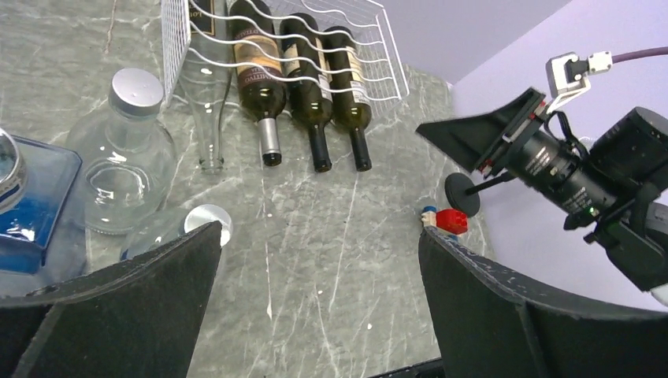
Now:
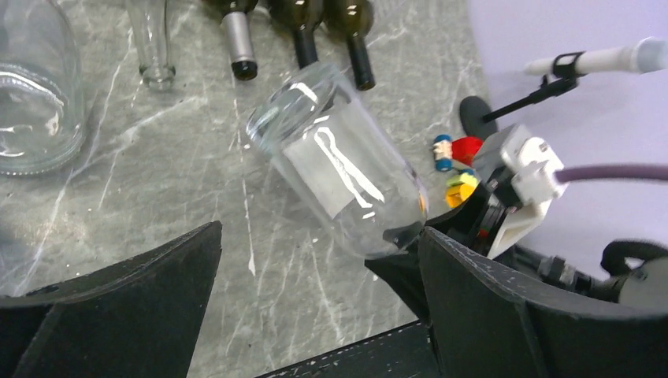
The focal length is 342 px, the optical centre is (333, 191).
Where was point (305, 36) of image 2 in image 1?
[318, 133]
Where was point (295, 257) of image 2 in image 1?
[303, 305]
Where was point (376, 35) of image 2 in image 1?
[374, 125]
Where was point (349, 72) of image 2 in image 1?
[350, 156]
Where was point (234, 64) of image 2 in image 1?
[265, 155]
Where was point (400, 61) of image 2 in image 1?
[394, 145]
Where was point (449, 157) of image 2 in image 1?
[434, 225]
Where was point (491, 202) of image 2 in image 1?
hidden
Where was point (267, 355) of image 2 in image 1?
out of view
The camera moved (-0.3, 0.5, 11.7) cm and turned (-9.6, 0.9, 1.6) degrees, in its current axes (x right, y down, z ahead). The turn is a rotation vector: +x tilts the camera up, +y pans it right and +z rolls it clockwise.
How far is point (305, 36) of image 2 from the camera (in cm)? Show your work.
In image 1: (318, 133)
Lens distortion: small
Corrected for the turn = (318, 133) rotated by (9.6, -0.9, -1.6) degrees = (309, 72)
Disparity in y = 72 - 36 = 36 px
Pixels from centre = 72 - 191 = -119 px
Depth = (focal length * move down - pixels from centre * move ahead) / disparity = (342 * 0.5 - (-119) * 11.7) / 36 = (171 - (-1392.3)) / 36 = 1563.3 / 36 = 43.4 cm
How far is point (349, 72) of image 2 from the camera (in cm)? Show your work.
In image 1: (350, 156)
Lens distortion: small
Corrected for the turn = (350, 156) rotated by (9.6, -0.9, -1.6) degrees = (343, 96)
Disparity in y = 96 - 72 = 24 px
Pixels from centre = 96 - 191 = -95 px
Depth = (focal length * move down - pixels from centre * move ahead) / disparity = (342 * 0.5 - (-95) * 11.7) / 24 = (171 - (-1111.5)) / 24 = 1282.5 / 24 = 53.4 cm
